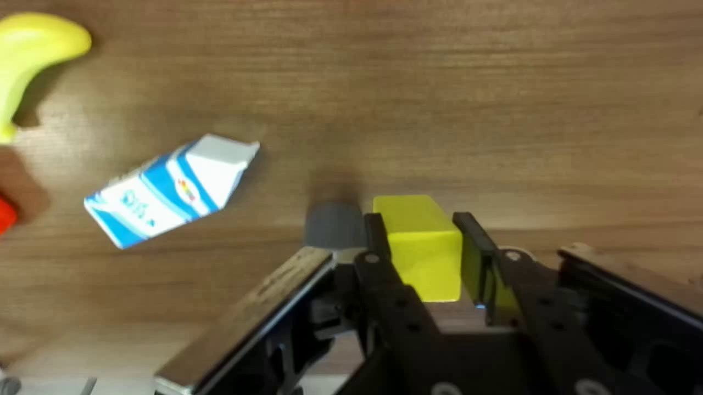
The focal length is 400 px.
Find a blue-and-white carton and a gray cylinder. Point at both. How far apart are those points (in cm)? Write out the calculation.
Blue-and-white carton: pixel (171, 188), depth ≈ 23.6 cm
Gray cylinder: pixel (334, 226), depth ≈ 25.9 cm
Difference in the image plane ≈ 9.8 cm
Depth difference = 25.9 − 23.6 = 2.3 cm
Straight-line distance = √(difference in the image plane² + depth difference²) = √(9.8² + 2.3²) = 10.1 cm
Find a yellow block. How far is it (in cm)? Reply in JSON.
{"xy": [425, 263], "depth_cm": 15.0}
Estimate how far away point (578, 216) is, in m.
0.29
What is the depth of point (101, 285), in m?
0.32
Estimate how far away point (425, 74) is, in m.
0.24
